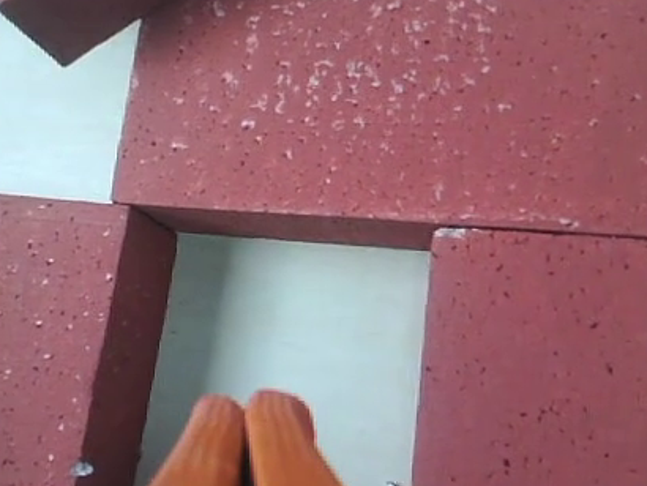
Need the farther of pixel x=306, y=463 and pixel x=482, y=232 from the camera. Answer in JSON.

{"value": "pixel x=482, y=232"}

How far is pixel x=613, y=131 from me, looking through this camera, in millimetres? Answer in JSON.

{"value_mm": 265}

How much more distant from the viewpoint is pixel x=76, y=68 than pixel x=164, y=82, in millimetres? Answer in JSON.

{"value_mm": 61}

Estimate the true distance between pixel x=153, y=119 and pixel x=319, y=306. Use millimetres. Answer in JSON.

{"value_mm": 102}

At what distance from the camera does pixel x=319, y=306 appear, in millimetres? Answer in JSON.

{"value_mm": 321}

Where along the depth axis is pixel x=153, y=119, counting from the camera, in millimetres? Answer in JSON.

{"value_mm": 310}

